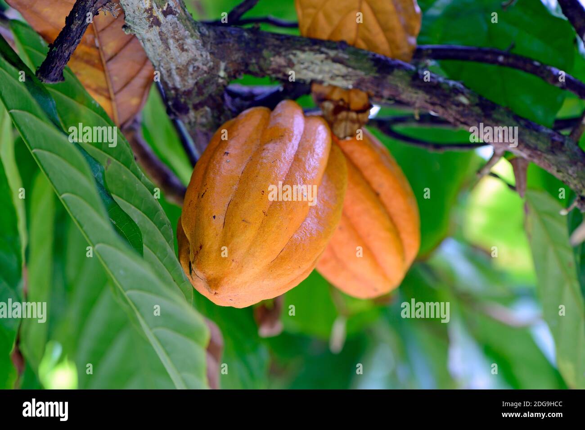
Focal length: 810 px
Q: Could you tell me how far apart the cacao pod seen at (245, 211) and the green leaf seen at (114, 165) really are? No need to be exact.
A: 8 centimeters
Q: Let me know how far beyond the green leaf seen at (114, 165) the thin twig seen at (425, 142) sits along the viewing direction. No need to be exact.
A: 17 centimeters
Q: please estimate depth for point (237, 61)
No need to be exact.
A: 53 centimeters
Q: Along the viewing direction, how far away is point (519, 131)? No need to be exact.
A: 53 centimeters
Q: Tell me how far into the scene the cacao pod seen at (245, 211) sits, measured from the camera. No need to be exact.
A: 47 centimeters
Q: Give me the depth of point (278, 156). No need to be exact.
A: 49 centimeters
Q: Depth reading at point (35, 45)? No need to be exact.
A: 52 centimeters
